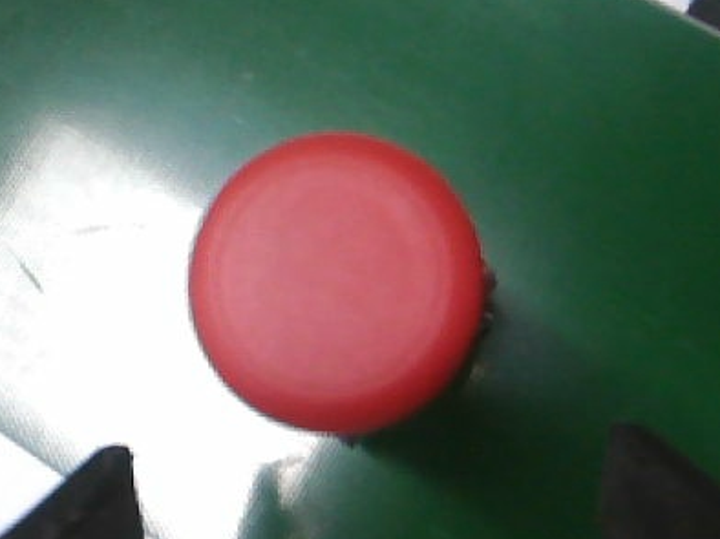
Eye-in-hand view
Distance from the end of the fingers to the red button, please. I estimate 3.4 centimetres.
